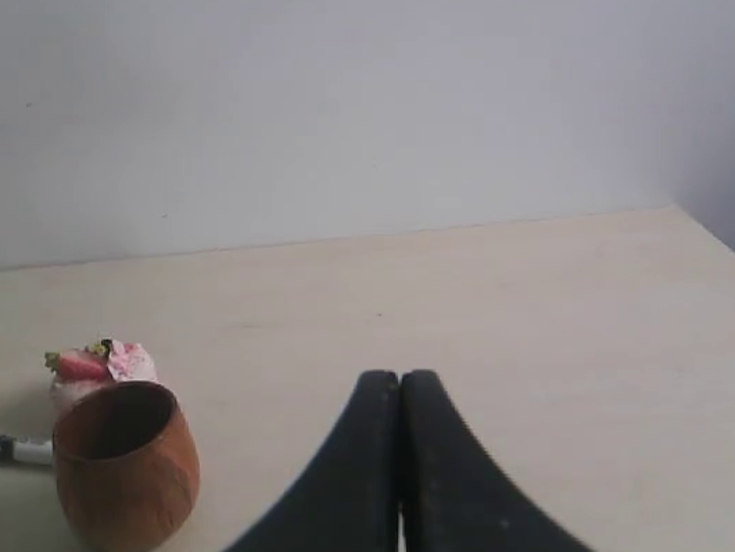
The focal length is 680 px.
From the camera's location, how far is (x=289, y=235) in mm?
704

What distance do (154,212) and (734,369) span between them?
0.525 m

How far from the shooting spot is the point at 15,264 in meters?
0.690

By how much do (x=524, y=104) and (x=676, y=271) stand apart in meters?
0.211

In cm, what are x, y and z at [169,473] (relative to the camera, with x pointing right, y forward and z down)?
(-10.4, 37.7, 10.4)

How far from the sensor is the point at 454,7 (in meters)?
0.594

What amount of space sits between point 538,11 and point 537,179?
0.560 ft

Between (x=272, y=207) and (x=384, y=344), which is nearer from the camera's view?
(x=384, y=344)

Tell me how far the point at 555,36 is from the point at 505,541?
0.623 meters

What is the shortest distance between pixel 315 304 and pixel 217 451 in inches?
6.94

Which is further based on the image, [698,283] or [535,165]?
[535,165]

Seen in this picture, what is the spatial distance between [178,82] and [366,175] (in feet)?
0.639

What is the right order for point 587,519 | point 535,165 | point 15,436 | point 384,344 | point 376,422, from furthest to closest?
1. point 535,165
2. point 384,344
3. point 15,436
4. point 587,519
5. point 376,422

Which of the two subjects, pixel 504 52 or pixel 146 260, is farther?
pixel 146 260

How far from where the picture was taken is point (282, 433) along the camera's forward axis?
477mm

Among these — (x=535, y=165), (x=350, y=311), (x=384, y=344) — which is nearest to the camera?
(x=384, y=344)

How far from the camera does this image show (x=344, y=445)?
91 mm

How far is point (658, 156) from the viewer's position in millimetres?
700

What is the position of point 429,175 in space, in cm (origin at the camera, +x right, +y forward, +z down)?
(6.2, 68.4, -10.2)

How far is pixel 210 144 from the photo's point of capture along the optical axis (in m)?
0.642

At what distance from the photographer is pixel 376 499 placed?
7.9 cm

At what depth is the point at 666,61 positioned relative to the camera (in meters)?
0.644

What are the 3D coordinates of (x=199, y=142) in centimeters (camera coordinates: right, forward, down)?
(-15.7, 64.0, -12.5)
